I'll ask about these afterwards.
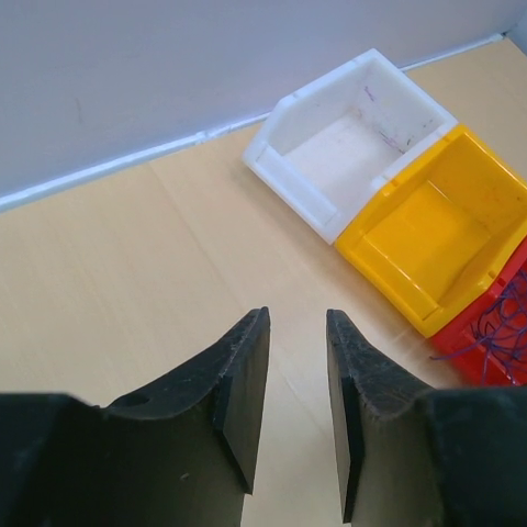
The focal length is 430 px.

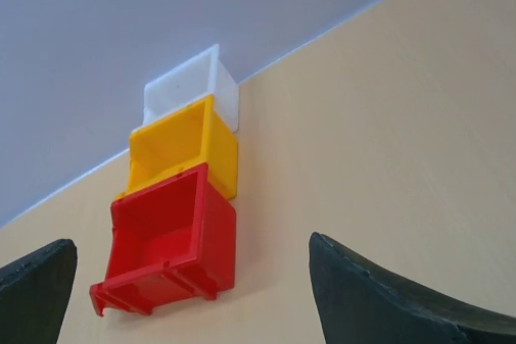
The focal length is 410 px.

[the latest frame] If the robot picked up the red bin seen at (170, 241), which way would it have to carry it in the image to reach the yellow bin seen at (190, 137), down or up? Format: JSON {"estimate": "up"}
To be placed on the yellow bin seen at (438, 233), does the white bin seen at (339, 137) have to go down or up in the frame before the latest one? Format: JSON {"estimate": "down"}
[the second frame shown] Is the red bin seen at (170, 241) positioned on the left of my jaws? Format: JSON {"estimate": true}
